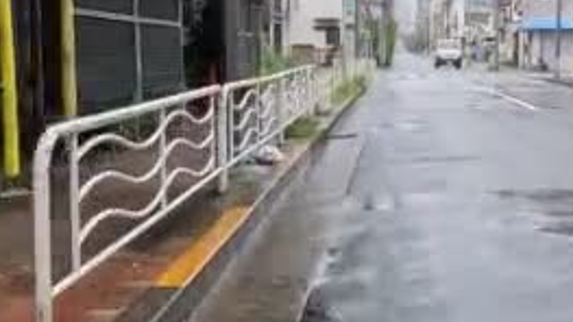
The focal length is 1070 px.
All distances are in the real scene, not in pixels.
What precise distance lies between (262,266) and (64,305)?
1.91 meters

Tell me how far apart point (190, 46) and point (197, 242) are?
10645 millimetres

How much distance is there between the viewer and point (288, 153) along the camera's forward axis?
11887 mm

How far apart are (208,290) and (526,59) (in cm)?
6627

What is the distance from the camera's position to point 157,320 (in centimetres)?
478

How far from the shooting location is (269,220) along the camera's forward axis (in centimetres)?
833

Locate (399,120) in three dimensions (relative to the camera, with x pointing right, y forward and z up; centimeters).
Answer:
(202, 1893, 72)

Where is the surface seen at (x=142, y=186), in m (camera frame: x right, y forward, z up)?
(-1.09, 8.29, -0.19)

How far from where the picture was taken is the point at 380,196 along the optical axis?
30.9 feet

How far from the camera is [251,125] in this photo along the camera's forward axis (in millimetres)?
10646

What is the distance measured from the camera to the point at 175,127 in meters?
8.73

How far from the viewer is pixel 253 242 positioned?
24.4ft

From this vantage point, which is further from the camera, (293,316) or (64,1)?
(64,1)

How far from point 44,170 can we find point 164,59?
8952mm

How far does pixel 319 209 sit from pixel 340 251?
5.75ft

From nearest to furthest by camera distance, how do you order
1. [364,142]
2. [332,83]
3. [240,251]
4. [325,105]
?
[240,251]
[364,142]
[325,105]
[332,83]

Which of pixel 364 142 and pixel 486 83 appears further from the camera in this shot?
pixel 486 83

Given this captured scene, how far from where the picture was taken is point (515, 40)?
76.1m

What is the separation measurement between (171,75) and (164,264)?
7.49 meters

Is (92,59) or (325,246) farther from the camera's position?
(92,59)

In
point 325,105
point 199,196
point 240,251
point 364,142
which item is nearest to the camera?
point 240,251

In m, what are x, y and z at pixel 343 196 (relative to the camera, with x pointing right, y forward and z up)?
(0.51, 9.50, -0.32)

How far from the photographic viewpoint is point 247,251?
715 cm
